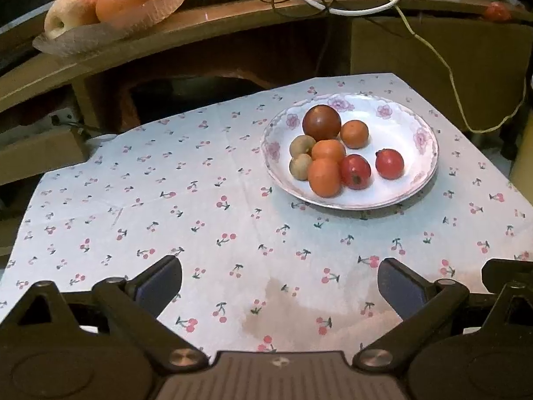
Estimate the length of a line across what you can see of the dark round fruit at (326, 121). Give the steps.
Physical size ≈ 4.1 cm
Endpoints: (302, 125), (341, 119)
Size in the image = √((341 - 302)² + (125 - 119)²) = 39 px
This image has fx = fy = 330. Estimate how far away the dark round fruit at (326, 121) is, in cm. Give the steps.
Distance = focal length · physical size / size in the image = 330 · 4.1 / 39 = 34.7 cm
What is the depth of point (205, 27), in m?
0.368
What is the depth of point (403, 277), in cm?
11.1
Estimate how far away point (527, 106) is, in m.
0.574
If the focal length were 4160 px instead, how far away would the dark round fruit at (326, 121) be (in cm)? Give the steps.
Distance = focal length · physical size / size in the image = 4160 · 4.1 / 39 = 437.3 cm
